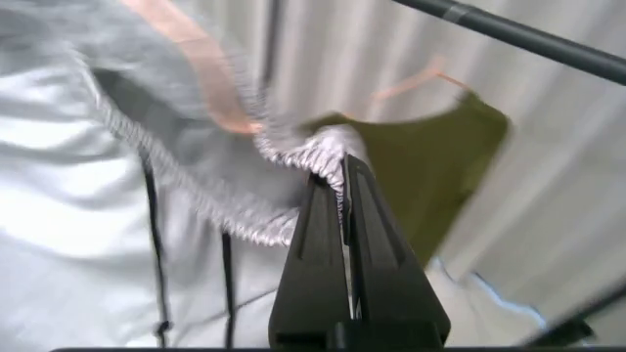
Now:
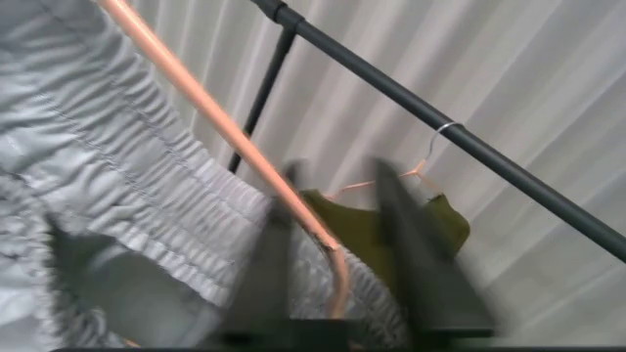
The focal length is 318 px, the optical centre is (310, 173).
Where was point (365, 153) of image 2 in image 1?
[394, 80]
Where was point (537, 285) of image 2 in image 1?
[605, 176]
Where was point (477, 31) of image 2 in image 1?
out of view
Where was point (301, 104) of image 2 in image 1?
[319, 47]
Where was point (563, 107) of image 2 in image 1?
out of view
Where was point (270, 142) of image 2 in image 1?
[297, 94]
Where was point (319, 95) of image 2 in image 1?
[334, 33]
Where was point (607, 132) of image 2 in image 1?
out of view
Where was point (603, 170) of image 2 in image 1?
out of view
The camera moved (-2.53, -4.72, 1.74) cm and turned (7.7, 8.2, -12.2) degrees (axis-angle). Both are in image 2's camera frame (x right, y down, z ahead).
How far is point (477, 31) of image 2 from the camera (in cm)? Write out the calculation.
Match in image 1: out of view, so can't triangulate
Estimated depth: about 89.5 cm
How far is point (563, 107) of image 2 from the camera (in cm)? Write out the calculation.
Match in image 1: out of view, so can't triangulate
Estimated depth: about 81.5 cm
